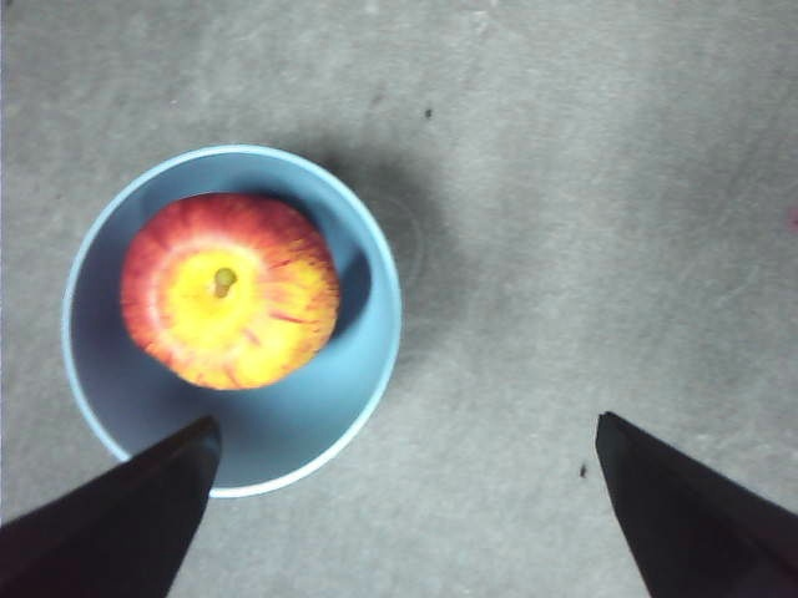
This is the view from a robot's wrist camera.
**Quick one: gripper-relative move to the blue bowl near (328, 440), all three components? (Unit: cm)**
It needs 2.8 centimetres left, 4.3 centimetres down and 5.8 centimetres forward.

